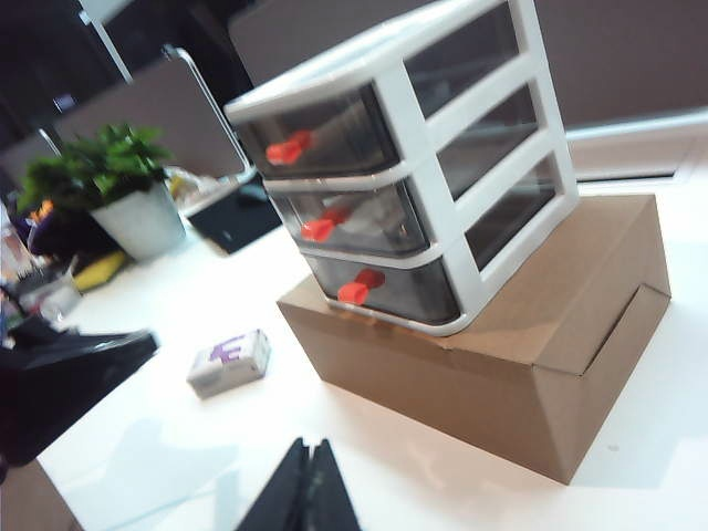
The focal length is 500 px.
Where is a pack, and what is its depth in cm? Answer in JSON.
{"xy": [229, 363], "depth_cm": 49.4}
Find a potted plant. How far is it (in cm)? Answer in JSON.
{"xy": [105, 195], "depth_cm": 92.4}
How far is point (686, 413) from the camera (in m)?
0.295
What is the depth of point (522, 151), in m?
0.315
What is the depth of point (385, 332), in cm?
32.7
